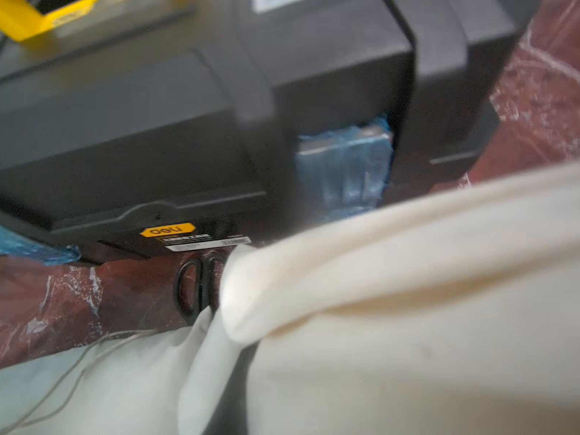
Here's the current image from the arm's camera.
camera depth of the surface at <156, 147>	5 in
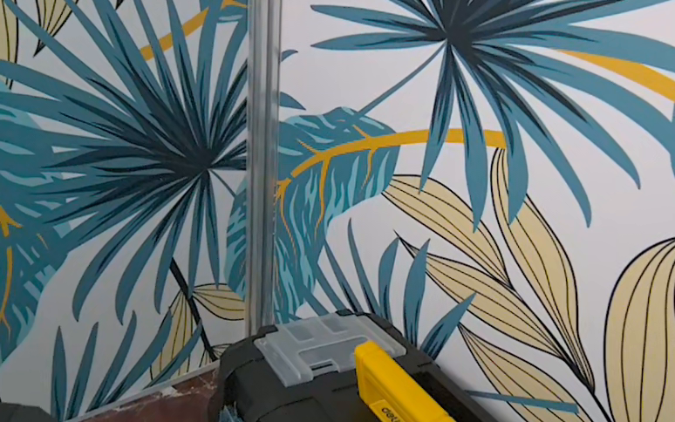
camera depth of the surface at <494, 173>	24 in
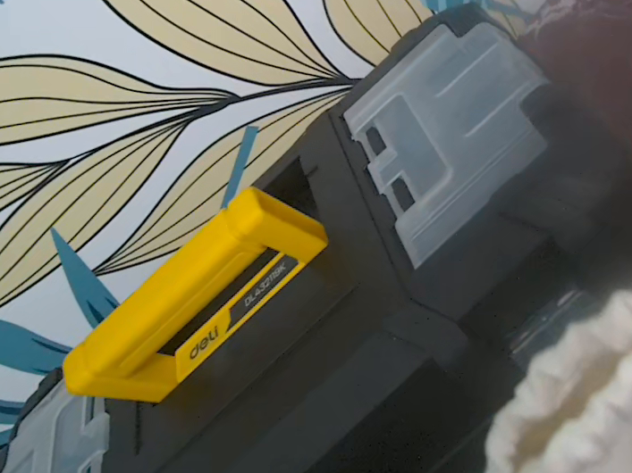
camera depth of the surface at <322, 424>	11 in
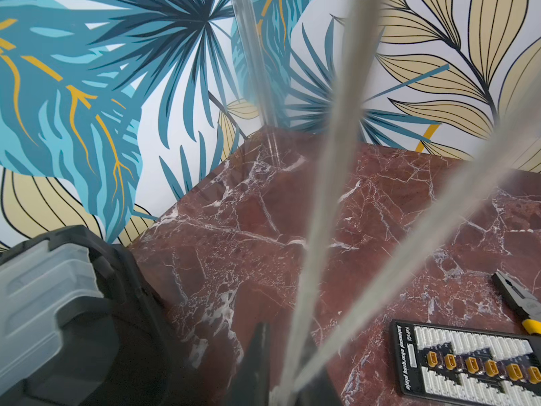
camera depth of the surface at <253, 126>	28 in
